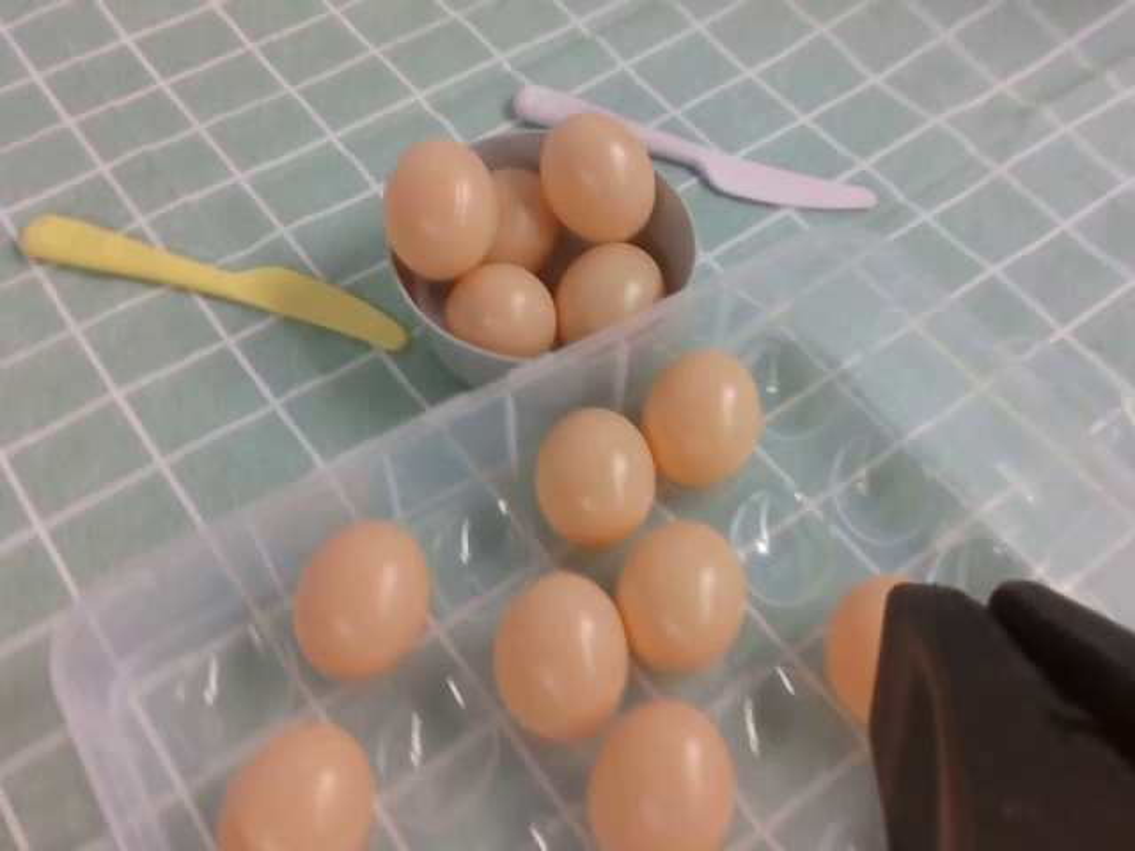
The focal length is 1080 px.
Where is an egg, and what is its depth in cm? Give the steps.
Position in the image: (861, 648)
Endpoints: (841, 700), (876, 575)
Size in the image = sqrt((876 - 841)**2 + (700 - 575)**2) = 130 px
Real size ~ 4.2 cm
Depth = focal length * real size / size in the image = 1080 * 4.2 / 130 = 34.9 cm
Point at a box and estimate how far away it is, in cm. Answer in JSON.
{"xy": [162, 623], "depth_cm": 35.0}
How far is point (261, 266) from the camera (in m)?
0.464
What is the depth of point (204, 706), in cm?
35.7
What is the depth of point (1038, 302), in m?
0.452
